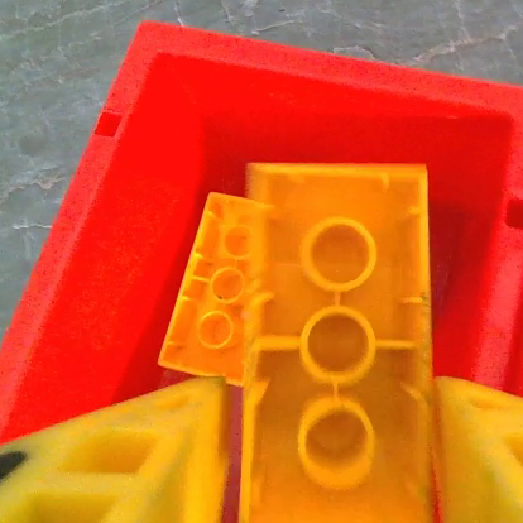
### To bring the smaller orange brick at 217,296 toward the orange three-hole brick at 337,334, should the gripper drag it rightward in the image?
yes

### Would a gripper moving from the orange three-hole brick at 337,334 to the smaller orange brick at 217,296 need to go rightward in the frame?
no

